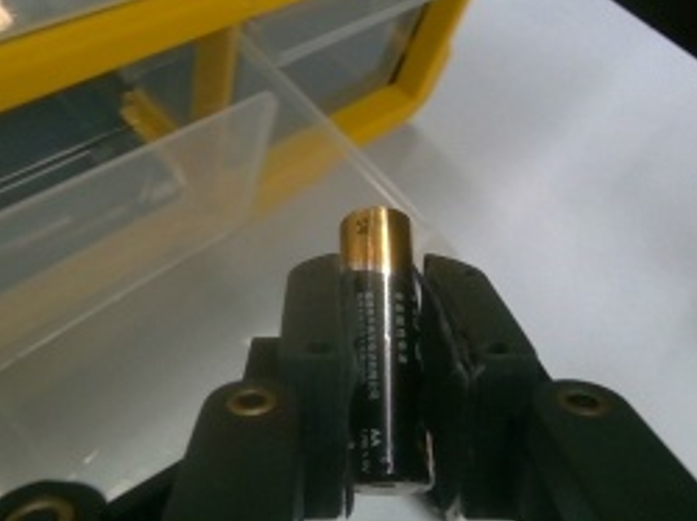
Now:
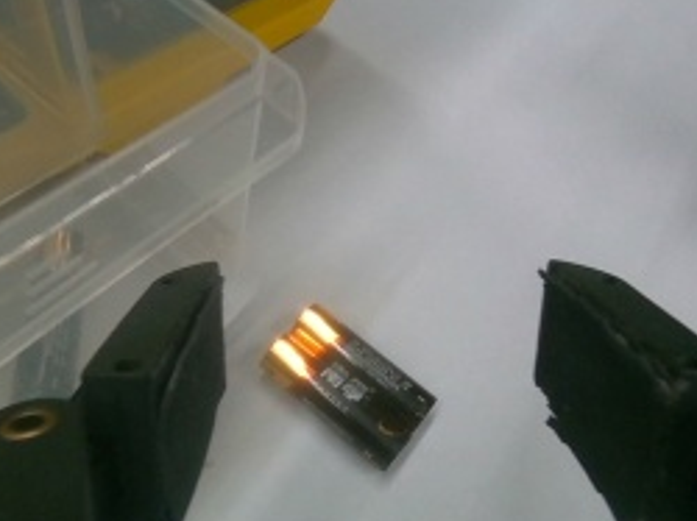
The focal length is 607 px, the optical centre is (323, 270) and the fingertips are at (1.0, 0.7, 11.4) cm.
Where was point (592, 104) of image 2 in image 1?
[628, 214]
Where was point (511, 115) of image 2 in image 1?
[561, 218]
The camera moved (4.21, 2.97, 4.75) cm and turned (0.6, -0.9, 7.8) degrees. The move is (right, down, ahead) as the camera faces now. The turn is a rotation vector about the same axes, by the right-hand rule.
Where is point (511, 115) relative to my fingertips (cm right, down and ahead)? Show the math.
In image 1: (561, 218)
Lens distortion: small
Corrected for the turn = (561, 218) rotated by (-0.6, 0.9, -7.8) degrees = (563, 191)
Disparity in y = 191 - 115 = 76 px
Pixels from centre = 191 - 270 = -79 px
Depth = (focal length * move down - pixels from centre * move ahead) / disparity = (607 * 2.97 - (-79) * 4.75) / 76 = (1802.79 - (-375.25)) / 76 = 2178.04 / 76 = 28.7 cm
Right of the camera = (x - centre x) * depth / focal length = (511 - 323) * 28.7 / 607 = 8.9 cm
Down from the camera = (y - centre y) * depth / focal length = (115 - 270) * 28.7 / 607 = -7.3 cm
From the fingertips = (right, down, depth) - fingertips = (8.9, -7.3, 28.7) - (1.0, 0.7, 11.4) = (7.9, -8.0, 17.3) cm
Would the fingertips close on that exact spot? no
